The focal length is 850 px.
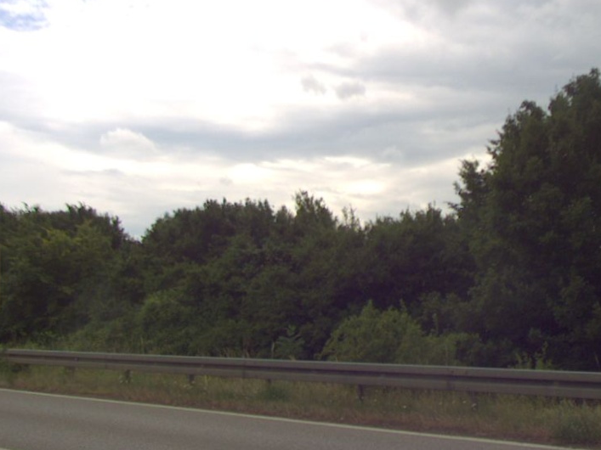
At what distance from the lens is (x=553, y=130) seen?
20.6 m

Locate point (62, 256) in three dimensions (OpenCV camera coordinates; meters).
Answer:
(-10.03, 1.35, 36.66)

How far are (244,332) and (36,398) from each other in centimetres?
1142

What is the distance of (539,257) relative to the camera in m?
21.3

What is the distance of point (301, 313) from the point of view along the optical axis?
2693 cm

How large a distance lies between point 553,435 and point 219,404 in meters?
5.74

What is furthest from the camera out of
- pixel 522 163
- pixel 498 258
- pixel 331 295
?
pixel 331 295

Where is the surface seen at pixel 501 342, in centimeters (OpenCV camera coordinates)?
(514, 291, 2111)

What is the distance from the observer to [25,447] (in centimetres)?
975

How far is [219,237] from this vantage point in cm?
3565

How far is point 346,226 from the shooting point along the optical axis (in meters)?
32.2

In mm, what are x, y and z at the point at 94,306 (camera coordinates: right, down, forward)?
(-8196, 3181, 34429)

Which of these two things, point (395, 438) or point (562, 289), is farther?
point (562, 289)

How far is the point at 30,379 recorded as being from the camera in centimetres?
1818

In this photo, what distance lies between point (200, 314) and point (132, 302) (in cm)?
461

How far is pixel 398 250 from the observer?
26.7 meters

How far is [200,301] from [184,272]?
135 centimetres

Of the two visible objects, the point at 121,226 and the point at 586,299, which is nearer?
the point at 586,299

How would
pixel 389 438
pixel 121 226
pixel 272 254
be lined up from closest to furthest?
pixel 389 438, pixel 272 254, pixel 121 226

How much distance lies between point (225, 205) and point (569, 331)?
21720mm

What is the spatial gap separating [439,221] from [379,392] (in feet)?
45.6

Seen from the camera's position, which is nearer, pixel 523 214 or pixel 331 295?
pixel 523 214

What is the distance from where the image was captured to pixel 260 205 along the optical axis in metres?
35.3
